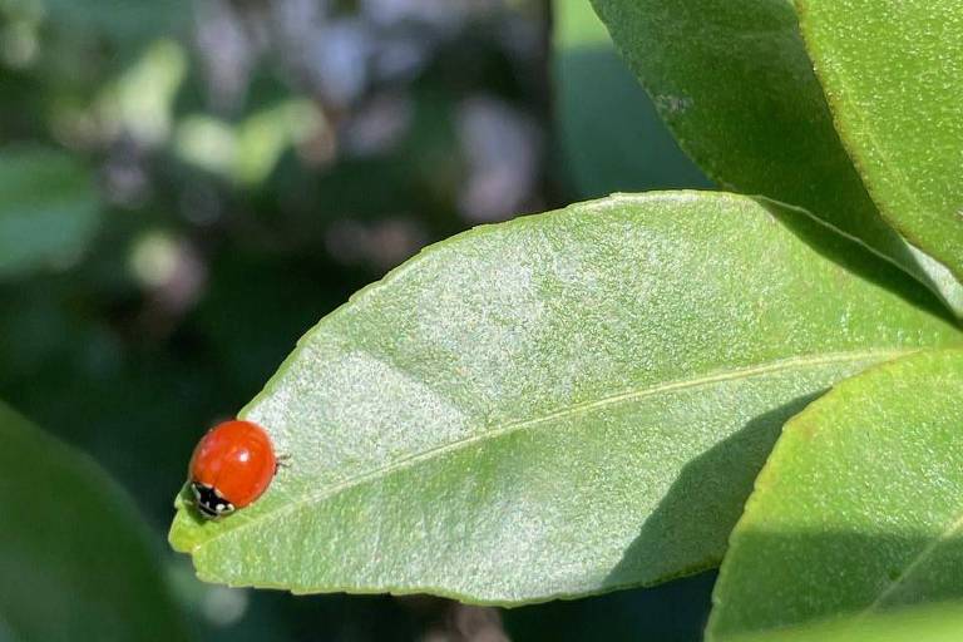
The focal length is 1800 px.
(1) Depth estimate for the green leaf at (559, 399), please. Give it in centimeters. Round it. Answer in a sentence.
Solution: The distance between the lens and the green leaf at (559, 399) is 9 centimeters.
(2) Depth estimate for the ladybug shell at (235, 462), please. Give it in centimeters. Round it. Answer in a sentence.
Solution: The distance between the lens and the ladybug shell at (235, 462) is 10 centimeters.
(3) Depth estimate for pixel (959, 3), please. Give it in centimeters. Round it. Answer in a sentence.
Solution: The distance between the lens and pixel (959, 3) is 9 centimeters.
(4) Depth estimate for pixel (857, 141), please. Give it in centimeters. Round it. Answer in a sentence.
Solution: The distance between the lens and pixel (857, 141) is 9 centimeters.
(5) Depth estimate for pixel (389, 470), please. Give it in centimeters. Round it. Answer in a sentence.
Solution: The distance between the lens and pixel (389, 470) is 9 centimeters.
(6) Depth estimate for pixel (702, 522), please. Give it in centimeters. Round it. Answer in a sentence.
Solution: The distance between the lens and pixel (702, 522) is 9 centimeters.
